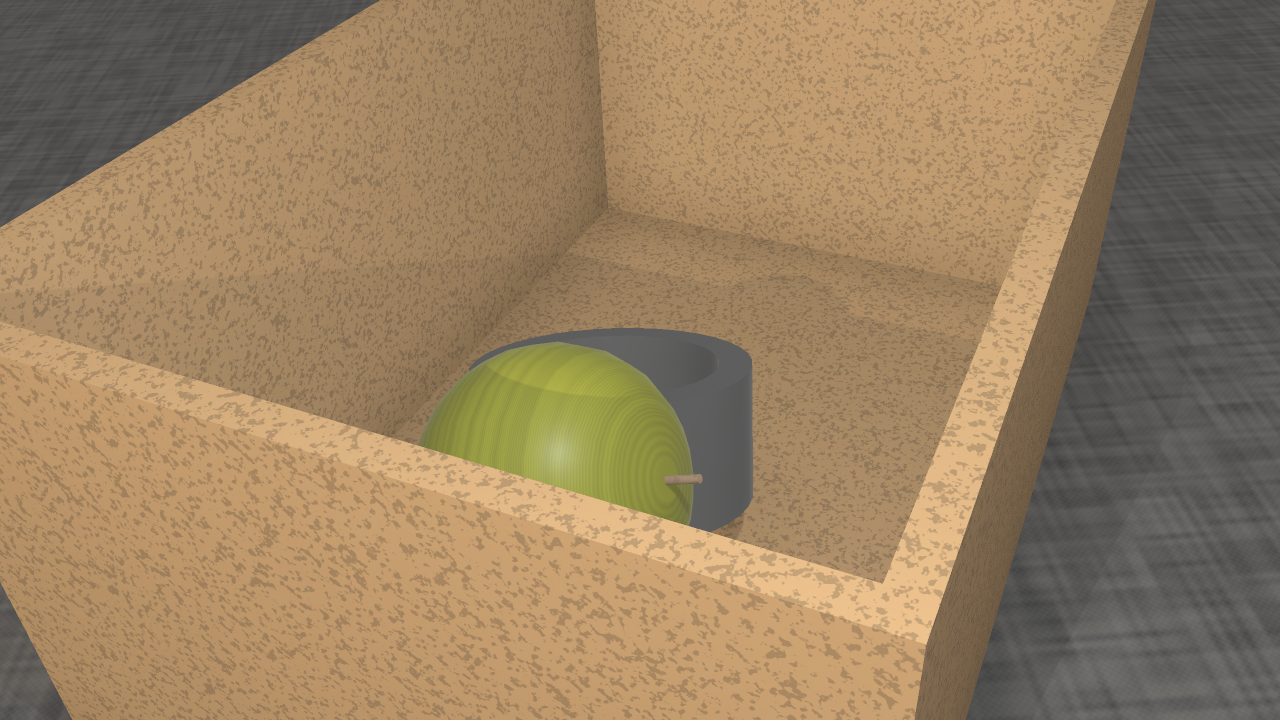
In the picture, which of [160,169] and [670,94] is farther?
[670,94]

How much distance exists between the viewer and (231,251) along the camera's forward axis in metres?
0.390

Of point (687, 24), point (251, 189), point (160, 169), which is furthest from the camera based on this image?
point (687, 24)

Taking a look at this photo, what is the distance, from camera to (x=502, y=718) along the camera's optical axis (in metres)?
0.269

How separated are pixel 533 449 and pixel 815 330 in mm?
277

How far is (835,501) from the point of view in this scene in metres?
0.463

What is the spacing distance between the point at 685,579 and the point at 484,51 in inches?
13.42

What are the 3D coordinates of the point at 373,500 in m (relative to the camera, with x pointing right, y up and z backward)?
(-0.054, -0.028, -0.242)

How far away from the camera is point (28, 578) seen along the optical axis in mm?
337

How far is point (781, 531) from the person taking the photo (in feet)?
1.480

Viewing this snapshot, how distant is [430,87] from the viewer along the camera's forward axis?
1.547 ft

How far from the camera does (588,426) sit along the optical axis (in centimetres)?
30.5

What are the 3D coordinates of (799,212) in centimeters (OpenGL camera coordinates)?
(8.0, 7.4, -60.1)

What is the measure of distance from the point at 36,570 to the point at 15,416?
0.217ft

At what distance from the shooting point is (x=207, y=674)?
1.058ft

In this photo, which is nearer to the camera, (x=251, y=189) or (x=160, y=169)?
(x=160, y=169)

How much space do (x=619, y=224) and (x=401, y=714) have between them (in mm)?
385

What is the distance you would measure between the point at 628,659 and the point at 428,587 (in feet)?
0.152

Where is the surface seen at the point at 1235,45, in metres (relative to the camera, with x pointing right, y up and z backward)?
(0.395, 0.208, -0.796)

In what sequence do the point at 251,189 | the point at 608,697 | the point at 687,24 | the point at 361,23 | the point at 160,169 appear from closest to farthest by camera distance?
the point at 608,697
the point at 160,169
the point at 251,189
the point at 361,23
the point at 687,24

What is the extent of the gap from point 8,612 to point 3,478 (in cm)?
15.9

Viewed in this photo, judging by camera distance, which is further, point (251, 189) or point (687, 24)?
point (687, 24)

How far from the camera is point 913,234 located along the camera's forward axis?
0.581 m
